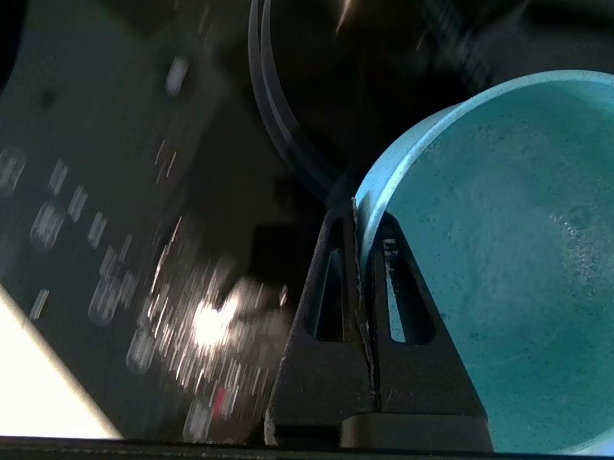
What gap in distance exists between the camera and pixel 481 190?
18.6 cm

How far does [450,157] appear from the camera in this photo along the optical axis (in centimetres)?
17.6

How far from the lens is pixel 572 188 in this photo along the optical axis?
0.186 meters

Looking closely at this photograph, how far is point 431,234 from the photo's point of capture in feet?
0.607

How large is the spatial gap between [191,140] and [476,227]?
0.148m

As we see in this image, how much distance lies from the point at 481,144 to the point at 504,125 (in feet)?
0.037

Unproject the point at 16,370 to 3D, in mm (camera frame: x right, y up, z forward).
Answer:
(-153, -74, 222)

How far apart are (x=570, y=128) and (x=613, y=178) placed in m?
0.032

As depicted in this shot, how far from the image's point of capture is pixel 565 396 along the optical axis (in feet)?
0.572

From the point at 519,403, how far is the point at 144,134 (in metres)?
0.220

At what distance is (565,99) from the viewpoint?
0.510 ft

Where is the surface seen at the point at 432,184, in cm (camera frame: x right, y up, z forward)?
(5.4, 2.0, 17.8)

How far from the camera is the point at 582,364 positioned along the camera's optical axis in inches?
7.10

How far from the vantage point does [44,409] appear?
0.734 ft

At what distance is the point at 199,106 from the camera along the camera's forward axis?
219 millimetres

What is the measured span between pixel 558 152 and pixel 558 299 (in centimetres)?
7.0

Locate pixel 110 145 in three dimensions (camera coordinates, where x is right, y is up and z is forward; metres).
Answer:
(-0.102, 0.045, 0.221)

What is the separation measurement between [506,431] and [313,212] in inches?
5.17
